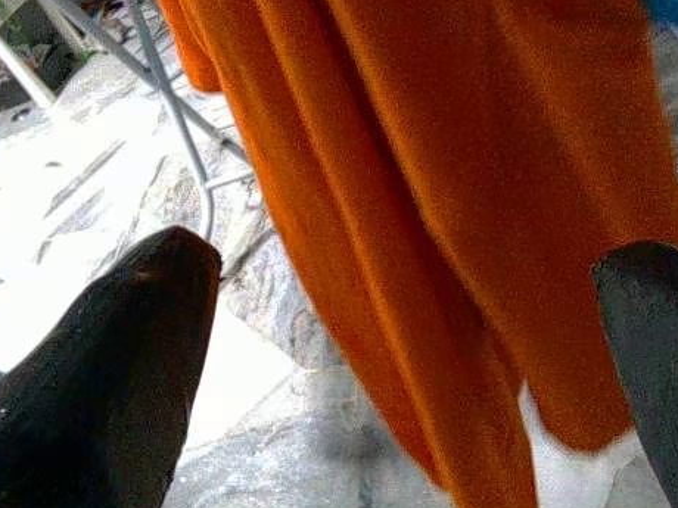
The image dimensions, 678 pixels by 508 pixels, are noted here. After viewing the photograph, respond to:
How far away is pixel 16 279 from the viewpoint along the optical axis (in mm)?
1446

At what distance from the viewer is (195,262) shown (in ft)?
0.294

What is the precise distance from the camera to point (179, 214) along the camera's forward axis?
1362 mm

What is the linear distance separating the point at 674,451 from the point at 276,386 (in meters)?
0.894

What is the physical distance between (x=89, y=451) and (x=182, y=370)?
24 millimetres

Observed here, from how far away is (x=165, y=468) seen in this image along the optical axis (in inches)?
3.16

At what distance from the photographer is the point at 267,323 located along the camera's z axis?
103.4 centimetres

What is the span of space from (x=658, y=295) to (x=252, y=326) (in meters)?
0.990

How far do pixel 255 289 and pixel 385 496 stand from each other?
1.521 ft

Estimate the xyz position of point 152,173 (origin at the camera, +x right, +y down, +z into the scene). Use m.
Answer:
(-0.469, -0.205, 1.531)

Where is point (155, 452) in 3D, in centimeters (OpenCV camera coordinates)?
(-2.3, 2.5, 7.6)

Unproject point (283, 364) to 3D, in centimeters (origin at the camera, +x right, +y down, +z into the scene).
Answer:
(-8.8, 17.6, 96.3)

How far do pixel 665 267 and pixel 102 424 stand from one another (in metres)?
0.074

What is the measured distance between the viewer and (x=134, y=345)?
6.9cm

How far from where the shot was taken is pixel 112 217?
4.799ft

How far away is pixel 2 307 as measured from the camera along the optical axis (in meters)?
1.388

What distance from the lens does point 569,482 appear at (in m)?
0.694
